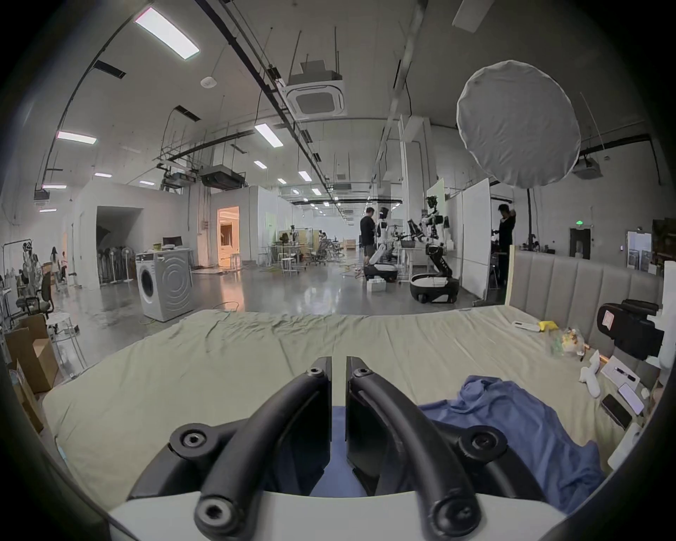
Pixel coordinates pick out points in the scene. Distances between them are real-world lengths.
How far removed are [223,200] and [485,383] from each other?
8.389m

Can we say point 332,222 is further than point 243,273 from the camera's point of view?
Yes

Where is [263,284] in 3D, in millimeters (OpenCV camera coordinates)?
(-1658, 307, 4277)

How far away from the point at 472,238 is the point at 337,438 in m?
3.402

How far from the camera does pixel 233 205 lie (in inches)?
260.62

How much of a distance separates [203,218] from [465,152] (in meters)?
10.268

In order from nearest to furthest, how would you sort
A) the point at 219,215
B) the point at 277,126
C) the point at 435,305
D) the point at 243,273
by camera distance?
the point at 435,305 → the point at 277,126 → the point at 243,273 → the point at 219,215

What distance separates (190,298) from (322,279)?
2.937 metres

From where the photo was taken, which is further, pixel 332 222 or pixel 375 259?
pixel 332 222

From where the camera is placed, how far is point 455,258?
348.3cm

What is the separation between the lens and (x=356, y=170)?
24.881 feet

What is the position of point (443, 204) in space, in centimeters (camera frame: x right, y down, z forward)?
(211.9, -133.6, 353.6)

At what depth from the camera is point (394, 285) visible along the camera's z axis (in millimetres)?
3826

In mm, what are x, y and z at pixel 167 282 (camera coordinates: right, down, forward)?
(-2040, 135, 1822)

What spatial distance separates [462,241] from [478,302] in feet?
4.180

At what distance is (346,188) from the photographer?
748.4 centimetres

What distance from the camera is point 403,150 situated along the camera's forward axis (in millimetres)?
5555

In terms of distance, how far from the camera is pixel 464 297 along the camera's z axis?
9.130ft

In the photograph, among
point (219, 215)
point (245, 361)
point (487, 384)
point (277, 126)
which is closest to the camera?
point (487, 384)

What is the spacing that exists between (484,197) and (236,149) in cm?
749.2

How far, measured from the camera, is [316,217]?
7.403m

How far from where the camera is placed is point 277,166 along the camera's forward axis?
7032 mm

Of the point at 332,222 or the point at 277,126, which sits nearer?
the point at 277,126
